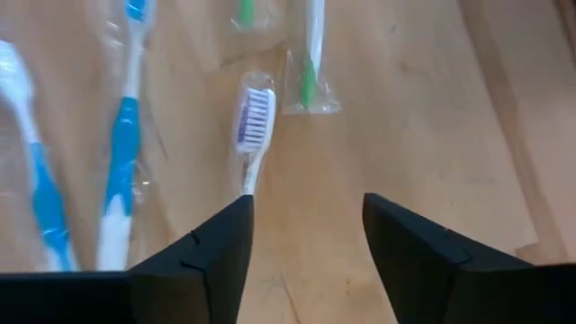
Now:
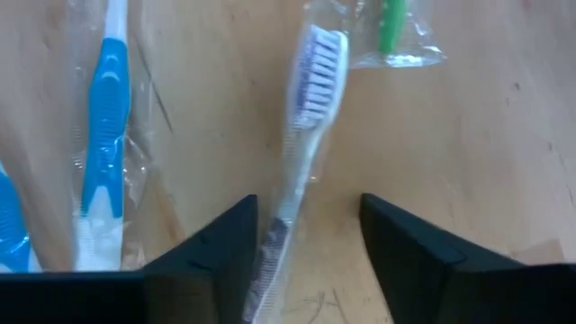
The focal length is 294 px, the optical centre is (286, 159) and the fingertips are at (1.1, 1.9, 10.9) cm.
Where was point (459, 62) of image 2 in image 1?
[358, 109]
